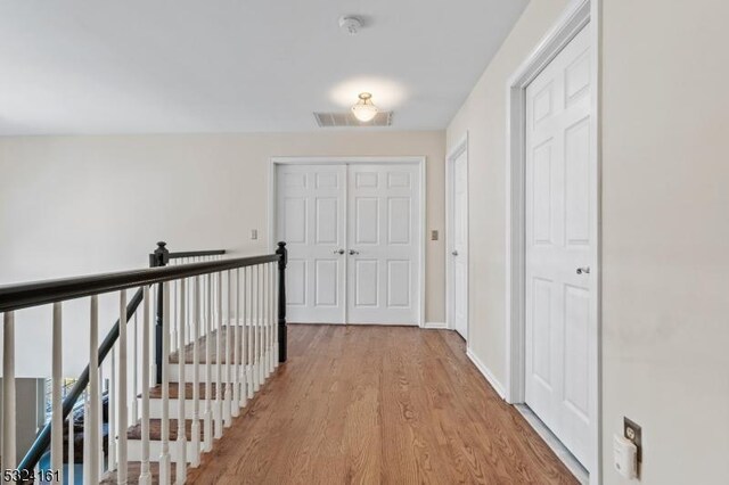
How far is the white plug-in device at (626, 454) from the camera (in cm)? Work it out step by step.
Edges: (625, 437), (625, 478)
Real size ~ 13.4 cm
Size in the image = 478 - 437 = 41 px
Focal length ~ 370 px
Distance = focal length * real size / size in the image = 370 * 13.4 / 41 = 120.9 cm
